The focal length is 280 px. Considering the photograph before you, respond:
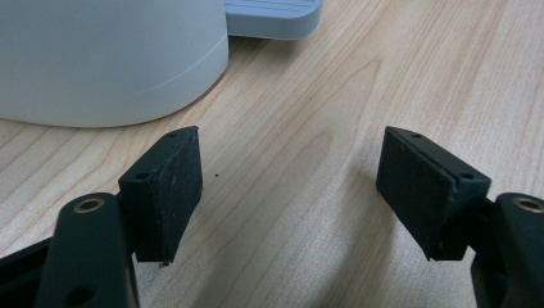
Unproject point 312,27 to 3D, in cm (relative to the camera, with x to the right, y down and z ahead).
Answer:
(1.6, -4.9, 10.8)

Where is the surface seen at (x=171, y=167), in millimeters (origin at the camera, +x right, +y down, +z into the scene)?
(-26, 3, 73)

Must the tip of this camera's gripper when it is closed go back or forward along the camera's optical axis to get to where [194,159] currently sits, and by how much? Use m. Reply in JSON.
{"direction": "back", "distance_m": 0.022}

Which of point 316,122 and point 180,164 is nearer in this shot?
point 180,164

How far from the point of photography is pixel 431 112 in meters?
0.120

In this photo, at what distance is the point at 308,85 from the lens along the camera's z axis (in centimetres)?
12.6

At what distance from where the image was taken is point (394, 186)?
0.287 ft

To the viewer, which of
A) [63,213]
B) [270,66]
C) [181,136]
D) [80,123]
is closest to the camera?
[63,213]

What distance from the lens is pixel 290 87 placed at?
0.125 metres

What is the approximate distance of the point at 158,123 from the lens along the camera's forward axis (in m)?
0.116

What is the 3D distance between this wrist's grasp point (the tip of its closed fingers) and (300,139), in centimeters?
0.9

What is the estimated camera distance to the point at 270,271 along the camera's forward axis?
3.63 inches

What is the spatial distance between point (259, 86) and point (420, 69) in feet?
0.249

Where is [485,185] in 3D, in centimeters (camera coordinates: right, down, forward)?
(4.9, 0.7, 6.3)

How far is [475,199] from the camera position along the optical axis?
6.4 cm

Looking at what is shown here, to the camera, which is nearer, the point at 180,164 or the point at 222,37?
the point at 180,164

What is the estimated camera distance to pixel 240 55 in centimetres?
13.3

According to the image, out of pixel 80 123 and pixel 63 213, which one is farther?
pixel 80 123

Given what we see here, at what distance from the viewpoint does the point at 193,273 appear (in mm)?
92

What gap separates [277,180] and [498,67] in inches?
4.73

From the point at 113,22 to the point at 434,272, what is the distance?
0.124 metres

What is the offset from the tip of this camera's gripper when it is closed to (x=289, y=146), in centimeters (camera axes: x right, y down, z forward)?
(-0.3, -0.5, 0.1)

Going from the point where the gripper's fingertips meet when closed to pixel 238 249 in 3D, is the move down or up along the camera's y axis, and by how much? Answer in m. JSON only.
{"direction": "down", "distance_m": 0.031}

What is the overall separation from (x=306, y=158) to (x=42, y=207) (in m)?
0.099

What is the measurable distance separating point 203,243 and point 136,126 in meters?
0.057

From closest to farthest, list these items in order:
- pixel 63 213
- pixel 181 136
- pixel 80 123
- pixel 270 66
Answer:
pixel 63 213, pixel 181 136, pixel 80 123, pixel 270 66

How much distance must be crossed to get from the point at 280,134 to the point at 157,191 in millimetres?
61
